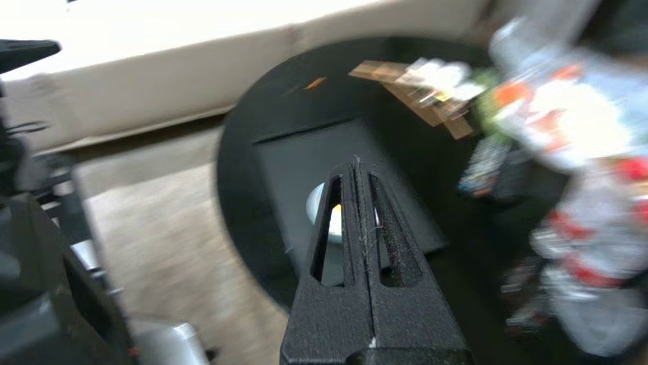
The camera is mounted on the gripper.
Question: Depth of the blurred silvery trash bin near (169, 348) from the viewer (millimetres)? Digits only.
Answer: 681

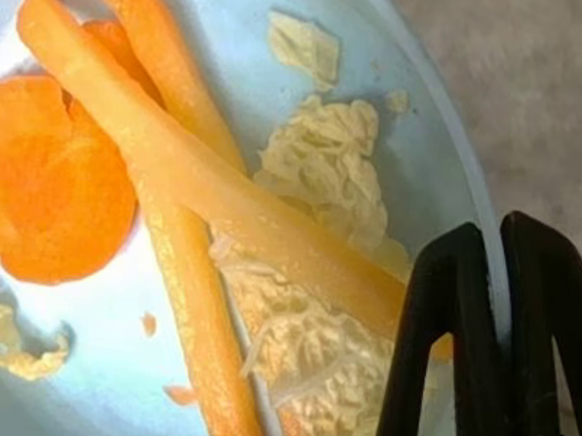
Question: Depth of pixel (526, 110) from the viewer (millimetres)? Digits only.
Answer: 736

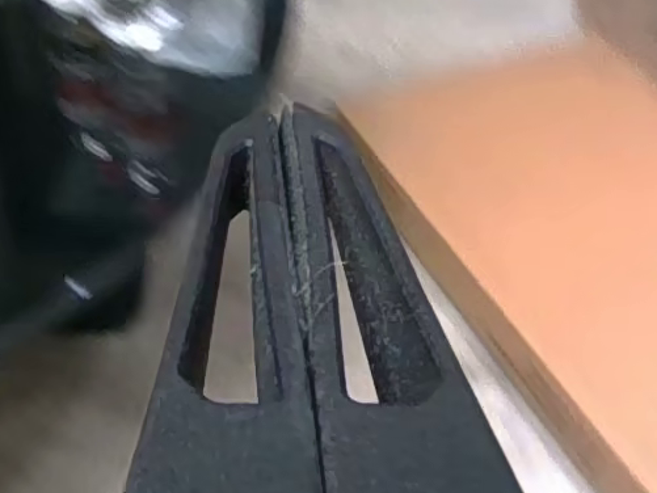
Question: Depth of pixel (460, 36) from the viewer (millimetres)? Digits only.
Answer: 1548

